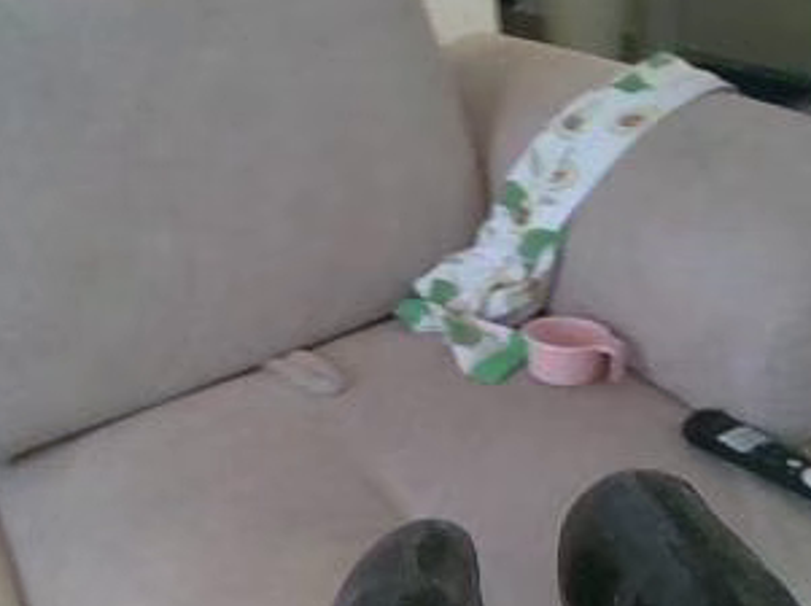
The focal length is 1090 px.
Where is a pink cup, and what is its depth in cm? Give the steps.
Position in the image: (572, 348)
Opposite edges: (529, 350), (623, 350)
Size in the image = 623 - 529 = 94 px
True size ≈ 8.3 cm
Depth = focal length · true size / size in the image = 1090 · 8.3 / 94 = 96.2 cm
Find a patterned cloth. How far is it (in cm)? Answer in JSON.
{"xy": [483, 292], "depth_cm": 107.9}
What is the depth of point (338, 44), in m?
1.065
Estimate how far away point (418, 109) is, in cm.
110.6
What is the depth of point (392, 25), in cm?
108.4
